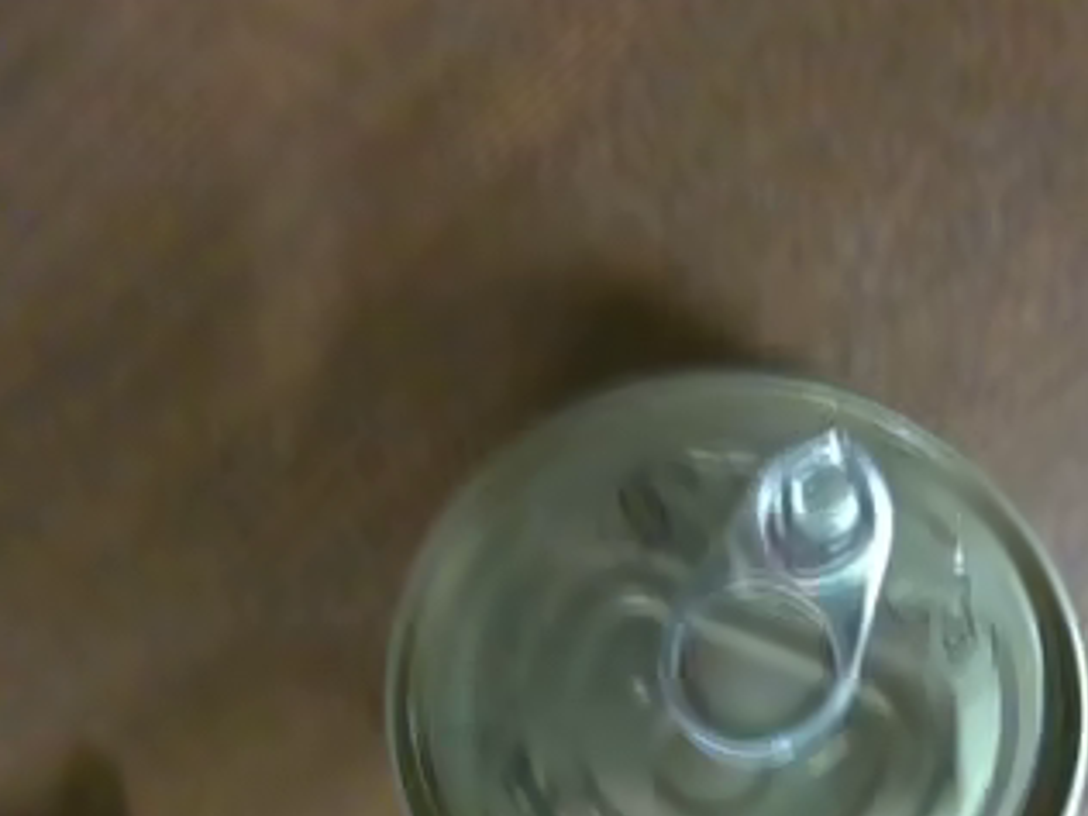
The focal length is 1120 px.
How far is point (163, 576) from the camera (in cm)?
16.2
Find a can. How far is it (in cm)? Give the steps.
Pixel: (741, 690)
Edge pixels: (387, 709), (1086, 709)
Apparent size = 1086 - 387 = 699 px
Actual size ~ 7.6 cm
Depth = focal length * actual size / apparent size = 1120 * 7.6 / 699 = 12.2 cm
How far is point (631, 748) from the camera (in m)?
0.126
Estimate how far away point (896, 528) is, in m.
0.118
